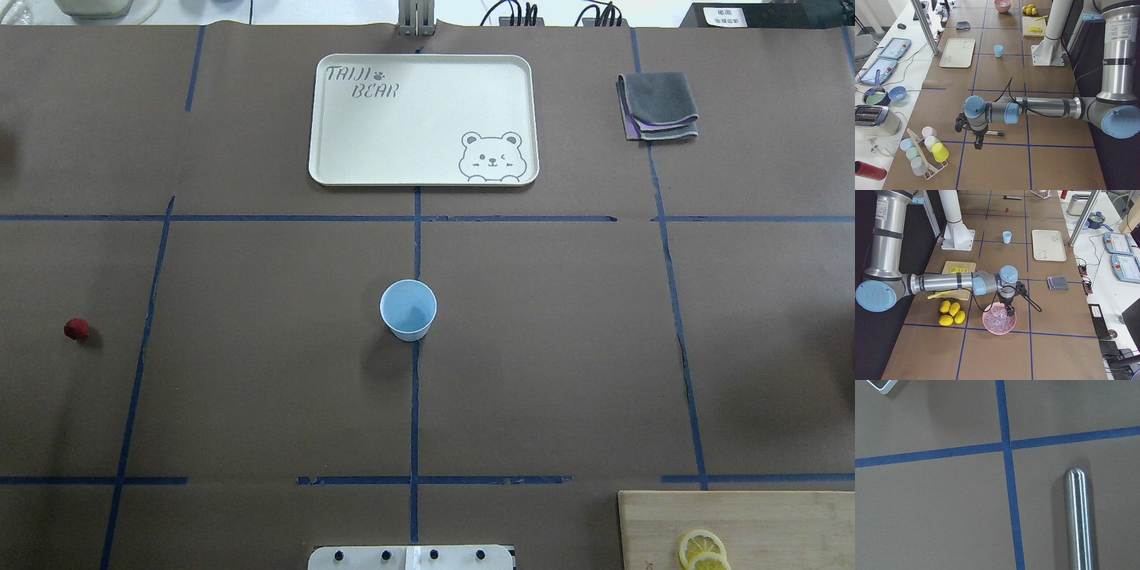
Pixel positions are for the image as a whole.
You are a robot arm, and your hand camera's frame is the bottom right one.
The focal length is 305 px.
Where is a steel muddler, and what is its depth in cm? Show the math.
Pixel: (1079, 552)
Endpoints: (1070, 563), (1093, 562)
Size in the image = √((1093 - 1070)² + (563 - 562)²) = 23 px
Actual size ≈ 2.5 cm
Depth = focal length × actual size / size in the image = 305 × 2.5 / 23 = 33.2 cm
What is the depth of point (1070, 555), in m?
0.334
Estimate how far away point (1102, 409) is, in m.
0.341
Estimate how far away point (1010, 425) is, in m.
0.341
